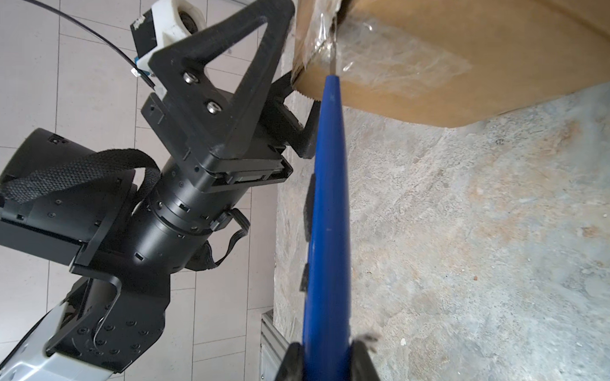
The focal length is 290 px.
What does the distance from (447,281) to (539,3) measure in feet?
0.764

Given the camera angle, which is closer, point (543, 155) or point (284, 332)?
point (543, 155)

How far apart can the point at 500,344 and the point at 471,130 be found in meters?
0.166

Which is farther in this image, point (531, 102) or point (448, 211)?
point (448, 211)

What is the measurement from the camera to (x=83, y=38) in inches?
24.03

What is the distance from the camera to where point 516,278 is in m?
0.212

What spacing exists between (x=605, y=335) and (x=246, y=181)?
0.790ft

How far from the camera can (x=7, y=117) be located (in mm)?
569

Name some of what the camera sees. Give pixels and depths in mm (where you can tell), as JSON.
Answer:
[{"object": "thin metal blade", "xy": [332, 53]}, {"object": "blue handle", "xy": [325, 205], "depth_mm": 98}]

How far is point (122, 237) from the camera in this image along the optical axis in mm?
226

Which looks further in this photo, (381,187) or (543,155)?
(381,187)

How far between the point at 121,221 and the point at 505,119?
30.5cm

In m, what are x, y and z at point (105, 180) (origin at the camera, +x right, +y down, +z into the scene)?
(-0.131, -0.006, 0.200)

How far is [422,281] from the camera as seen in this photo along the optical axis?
0.964ft

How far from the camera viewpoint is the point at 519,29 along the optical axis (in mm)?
101

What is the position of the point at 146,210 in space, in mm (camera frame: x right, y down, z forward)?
(-112, 13, 215)

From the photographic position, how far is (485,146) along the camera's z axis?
23.9 cm

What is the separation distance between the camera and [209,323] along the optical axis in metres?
0.700
